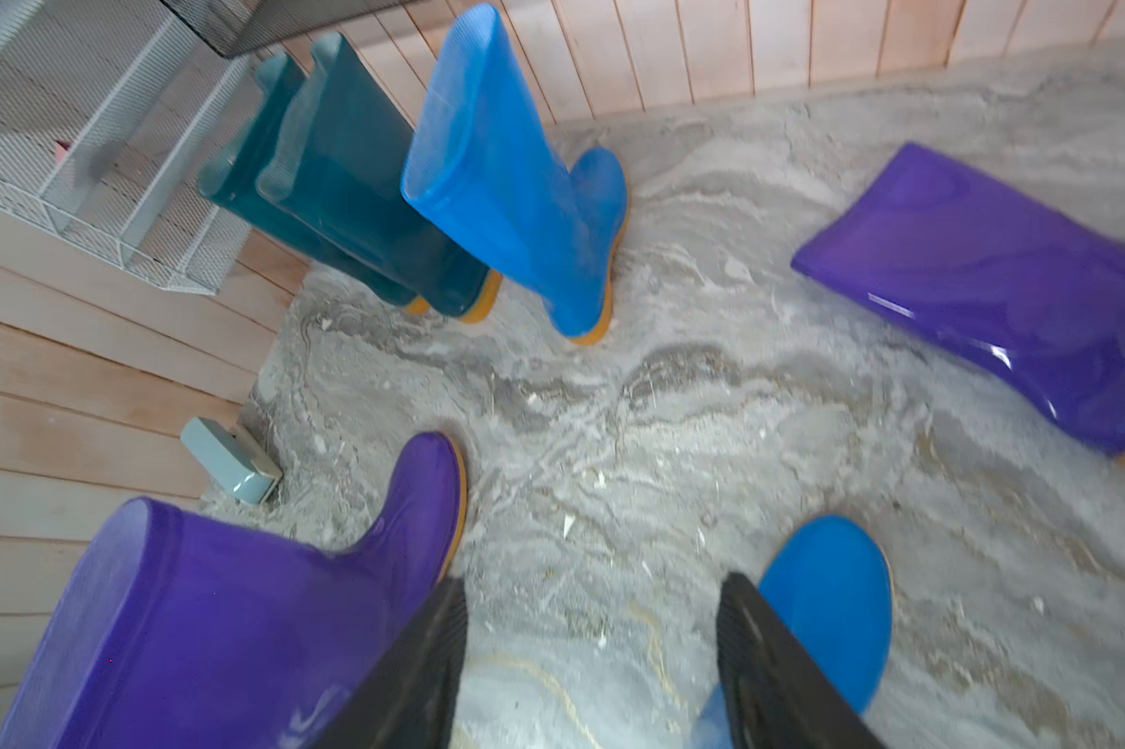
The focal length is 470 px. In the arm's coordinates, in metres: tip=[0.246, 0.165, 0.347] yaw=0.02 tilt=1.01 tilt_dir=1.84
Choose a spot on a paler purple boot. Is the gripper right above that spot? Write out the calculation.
Paler purple boot: pixel (207, 612)
Where the gripper would land: (756, 609)
Error right in the picture: about -0.283 m
Error up in the picture: about -0.003 m
Picture right, in the arm's axes = (cos(yaw), sin(yaw)) = (cos(0.02), sin(0.02)) = (1.000, 0.020)
Picture up, in the arm's axes = (-sin(yaw), cos(yaw)) = (-0.020, 1.000)
Move = error right * picture right + error up * picture up = -0.283 * (1.000, 0.020) + (-0.003) * (-0.020, 1.000) = (-0.283, -0.009) m
New position = tip + move = (0.246, 0.165) + (-0.283, -0.009) = (-0.037, 0.156) m
Distance to move = sqrt((-0.283)^2 + (-0.009)^2) = 0.283 m
Lined up (within 0.02 m)? 0.283 >= 0.02, so no
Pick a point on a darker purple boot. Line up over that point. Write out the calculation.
Darker purple boot: pixel (1042, 307)
Where the gripper would land: (756, 609)
Error right in the picture: about 0.232 m
Error up in the picture: about 0.180 m
Picture right, in the arm's axes = (cos(yaw), sin(yaw)) = (cos(0.02), sin(0.02)) = (1.000, 0.020)
Picture up, in the arm's axes = (-sin(yaw), cos(yaw)) = (-0.020, 1.000)
Move = error right * picture right + error up * picture up = 0.232 * (1.000, 0.020) + 0.180 * (-0.020, 1.000) = (0.228, 0.185) m
New position = tip + move = (0.246, 0.165) + (0.228, 0.185) = (0.474, 0.350) m
Distance to move = sqrt(0.228^2 + 0.185^2) = 0.294 m
Lined up before moving (within 0.02 m)? 0.294 >= 0.02, so no
